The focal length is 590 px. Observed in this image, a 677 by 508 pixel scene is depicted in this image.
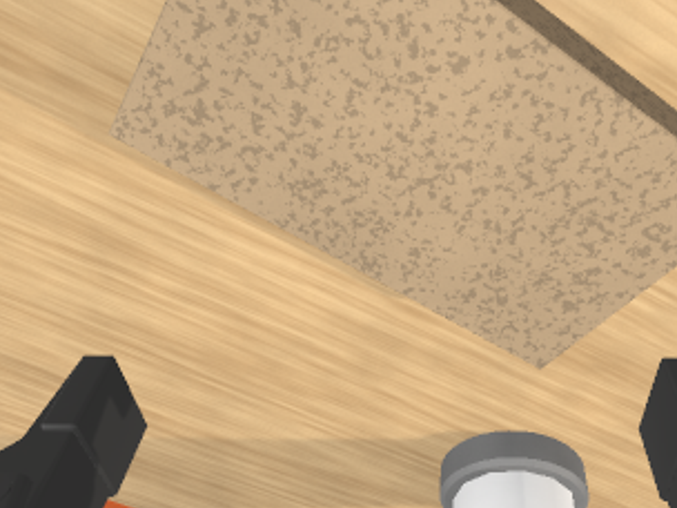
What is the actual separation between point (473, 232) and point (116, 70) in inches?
5.97

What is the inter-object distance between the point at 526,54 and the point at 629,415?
244 millimetres

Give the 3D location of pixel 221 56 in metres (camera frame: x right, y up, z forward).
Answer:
(-0.035, 0.061, 0.184)

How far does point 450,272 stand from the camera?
0.738 feet

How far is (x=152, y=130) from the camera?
20.7cm

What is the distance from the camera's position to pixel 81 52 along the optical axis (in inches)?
9.37

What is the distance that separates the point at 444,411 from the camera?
0.346 m

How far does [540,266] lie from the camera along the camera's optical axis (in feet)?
0.706

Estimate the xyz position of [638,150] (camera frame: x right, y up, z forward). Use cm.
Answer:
(9.7, 3.3, 17.7)

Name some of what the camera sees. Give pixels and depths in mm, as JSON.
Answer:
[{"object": "box", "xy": [415, 105], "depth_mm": 182}]

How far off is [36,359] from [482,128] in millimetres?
303

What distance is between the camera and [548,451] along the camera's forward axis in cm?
33.9

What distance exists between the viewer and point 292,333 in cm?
32.4

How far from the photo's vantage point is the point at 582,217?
0.648ft
